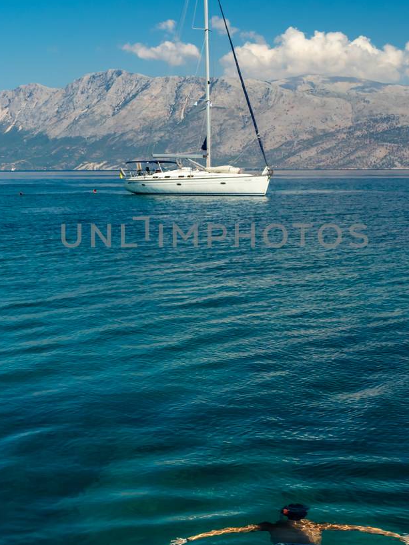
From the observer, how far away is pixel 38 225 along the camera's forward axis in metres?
73.0

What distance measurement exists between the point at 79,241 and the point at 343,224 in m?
29.1

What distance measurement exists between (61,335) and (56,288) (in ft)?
32.8

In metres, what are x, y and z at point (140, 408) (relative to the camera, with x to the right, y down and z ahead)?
(-1.69, 3.59, 17.15)

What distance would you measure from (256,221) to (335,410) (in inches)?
2204

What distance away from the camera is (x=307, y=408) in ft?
55.8

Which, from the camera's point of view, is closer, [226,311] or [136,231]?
[226,311]

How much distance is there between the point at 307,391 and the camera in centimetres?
1828

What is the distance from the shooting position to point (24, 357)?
21.3 metres

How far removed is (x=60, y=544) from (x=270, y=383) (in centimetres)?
933

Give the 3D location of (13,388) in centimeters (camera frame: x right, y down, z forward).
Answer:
(-545, 330, 1849)

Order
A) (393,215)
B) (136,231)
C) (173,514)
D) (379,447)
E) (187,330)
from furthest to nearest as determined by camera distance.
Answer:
(393,215) → (136,231) → (187,330) → (379,447) → (173,514)

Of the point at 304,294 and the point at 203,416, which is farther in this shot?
the point at 304,294

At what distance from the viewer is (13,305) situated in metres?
29.3

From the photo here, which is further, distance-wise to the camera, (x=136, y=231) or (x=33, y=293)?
(x=136, y=231)

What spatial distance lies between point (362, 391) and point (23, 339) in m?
12.3

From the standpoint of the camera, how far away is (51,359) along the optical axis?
2119cm

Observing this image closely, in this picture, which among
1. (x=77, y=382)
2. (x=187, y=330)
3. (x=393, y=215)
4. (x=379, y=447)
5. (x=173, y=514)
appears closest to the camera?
(x=173, y=514)

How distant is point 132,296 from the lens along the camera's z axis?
104ft

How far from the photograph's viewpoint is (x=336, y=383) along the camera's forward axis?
18.8 metres

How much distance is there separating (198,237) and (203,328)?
3366cm

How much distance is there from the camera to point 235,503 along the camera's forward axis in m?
12.1

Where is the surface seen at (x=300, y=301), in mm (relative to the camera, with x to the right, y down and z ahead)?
(4498, 1360, 29861)
